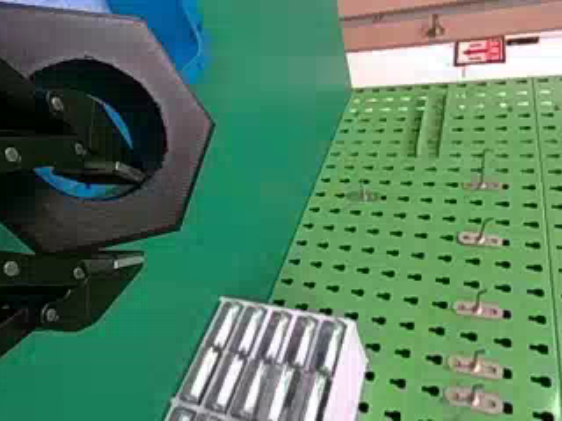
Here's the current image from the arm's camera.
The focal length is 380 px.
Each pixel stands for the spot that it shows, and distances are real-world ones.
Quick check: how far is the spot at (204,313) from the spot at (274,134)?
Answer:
About 373 millimetres.
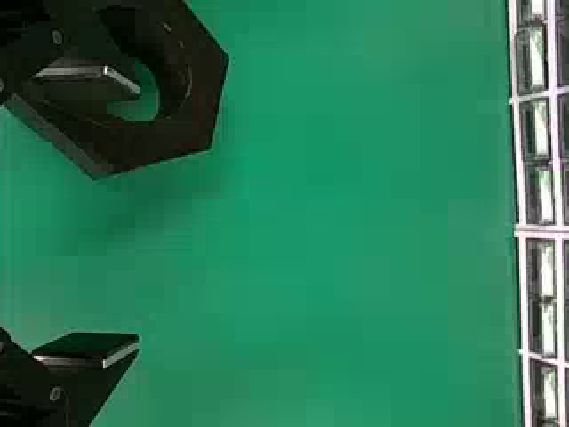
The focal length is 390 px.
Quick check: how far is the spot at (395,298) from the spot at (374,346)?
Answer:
About 52 millimetres.
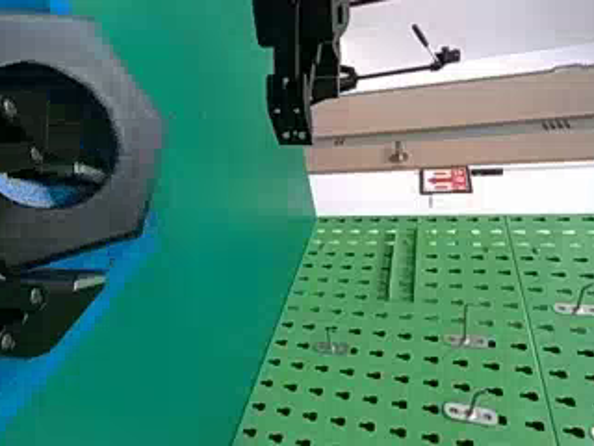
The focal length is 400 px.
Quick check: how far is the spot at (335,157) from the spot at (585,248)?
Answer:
About 1082 millimetres.
